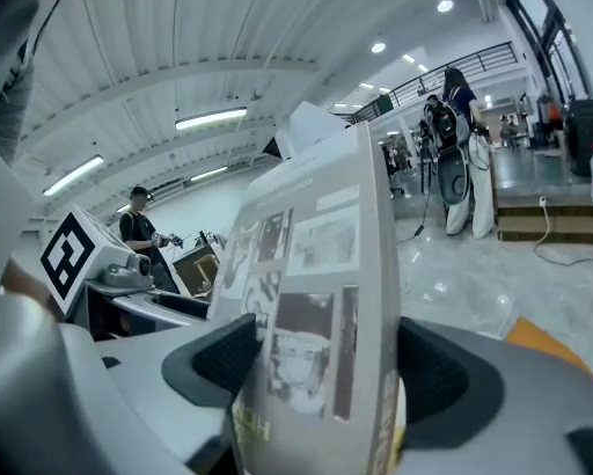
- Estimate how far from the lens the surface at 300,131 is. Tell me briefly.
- The z-distance from the camera to the surface at 300,131 is 3.926 meters.
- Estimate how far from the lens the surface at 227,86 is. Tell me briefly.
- The z-distance from the camera to the surface at 227,86 is 2.133 meters.
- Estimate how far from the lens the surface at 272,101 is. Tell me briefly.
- The z-distance from the camera to the surface at 272,101 is 3.002 meters.
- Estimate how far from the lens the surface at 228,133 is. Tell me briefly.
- The z-distance from the camera to the surface at 228,133 is 3.382 meters.
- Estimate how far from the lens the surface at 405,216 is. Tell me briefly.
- The z-distance from the camera to the surface at 405,216 is 2.254 meters.
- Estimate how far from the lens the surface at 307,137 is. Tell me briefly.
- The z-distance from the camera to the surface at 307,137 is 4.020 meters.
